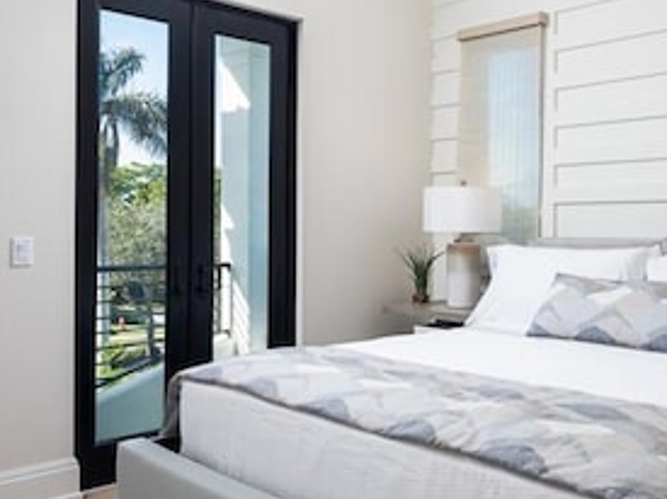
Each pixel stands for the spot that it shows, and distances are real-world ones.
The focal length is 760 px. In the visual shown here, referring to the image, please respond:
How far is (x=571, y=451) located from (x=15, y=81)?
276cm

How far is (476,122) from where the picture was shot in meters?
4.38

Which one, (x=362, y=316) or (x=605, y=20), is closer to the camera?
(x=605, y=20)

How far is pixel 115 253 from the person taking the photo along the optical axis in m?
3.66

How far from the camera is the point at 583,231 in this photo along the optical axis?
375 centimetres

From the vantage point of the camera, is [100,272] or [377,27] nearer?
[100,272]

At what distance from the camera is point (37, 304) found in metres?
3.41

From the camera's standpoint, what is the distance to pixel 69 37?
346 cm

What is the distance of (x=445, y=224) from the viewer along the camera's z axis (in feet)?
13.2

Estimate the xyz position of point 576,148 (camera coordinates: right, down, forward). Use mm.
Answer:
(1268, -530, 3795)

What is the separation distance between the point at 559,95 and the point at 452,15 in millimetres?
1033

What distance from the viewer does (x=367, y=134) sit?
4464 mm

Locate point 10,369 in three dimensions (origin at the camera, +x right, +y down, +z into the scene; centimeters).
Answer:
(-123, 47, 335)

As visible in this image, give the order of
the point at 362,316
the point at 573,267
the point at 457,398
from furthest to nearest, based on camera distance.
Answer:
the point at 362,316 > the point at 573,267 > the point at 457,398

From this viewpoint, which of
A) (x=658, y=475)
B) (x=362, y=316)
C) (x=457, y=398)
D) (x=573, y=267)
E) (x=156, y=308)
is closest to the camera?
(x=658, y=475)

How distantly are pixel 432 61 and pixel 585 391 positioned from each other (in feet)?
10.4

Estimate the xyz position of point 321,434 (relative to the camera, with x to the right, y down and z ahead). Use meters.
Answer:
(-0.02, 0.47, 1.95)

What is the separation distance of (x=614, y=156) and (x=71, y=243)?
2496 millimetres

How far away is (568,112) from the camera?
3834 millimetres

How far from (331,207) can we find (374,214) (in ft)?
1.03

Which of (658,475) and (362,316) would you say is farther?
(362,316)

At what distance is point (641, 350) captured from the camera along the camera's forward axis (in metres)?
2.54

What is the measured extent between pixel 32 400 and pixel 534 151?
263cm
